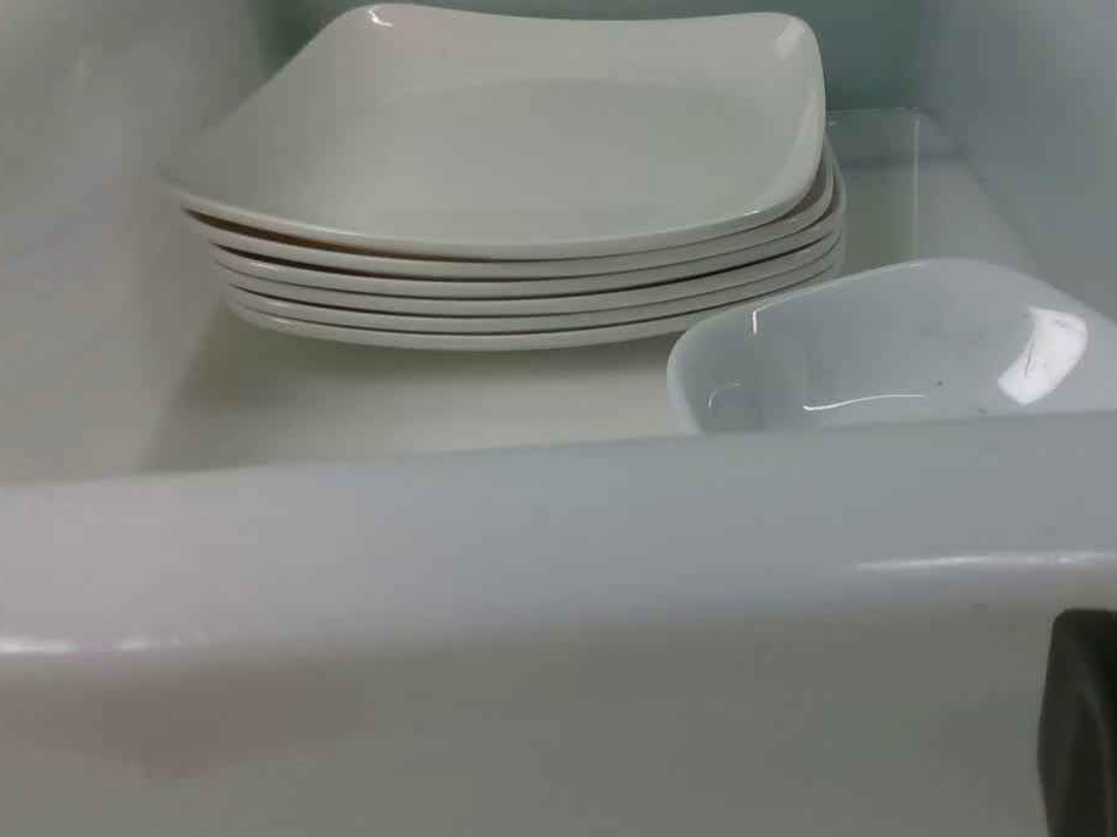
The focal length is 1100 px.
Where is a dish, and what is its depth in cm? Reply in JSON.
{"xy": [476, 135], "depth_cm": 45.5}
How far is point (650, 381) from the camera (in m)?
0.388
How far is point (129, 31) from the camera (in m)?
0.377
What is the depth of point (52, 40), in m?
0.327
